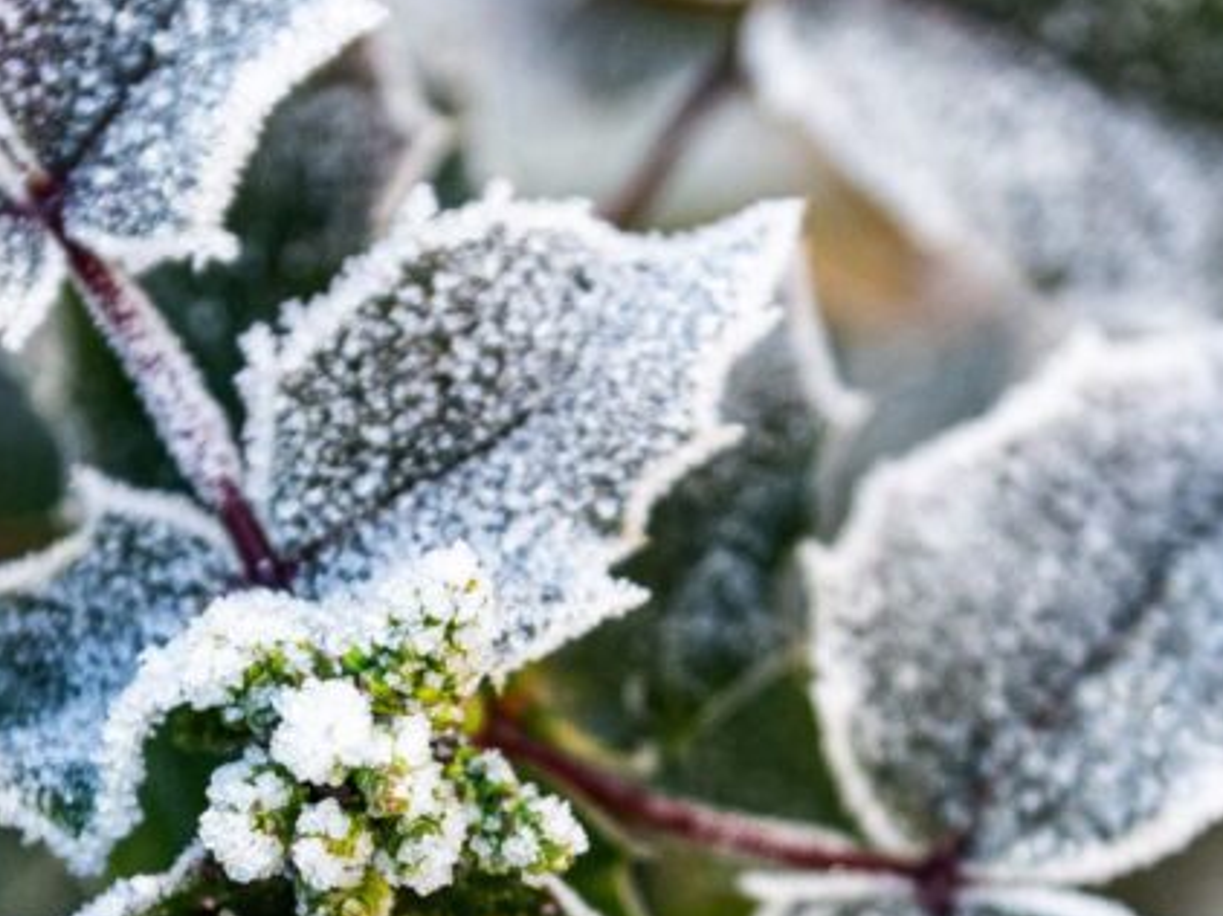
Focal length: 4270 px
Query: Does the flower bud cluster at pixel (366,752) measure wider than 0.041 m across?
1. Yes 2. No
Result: 2
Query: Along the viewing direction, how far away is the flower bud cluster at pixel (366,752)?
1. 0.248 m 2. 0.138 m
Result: 1
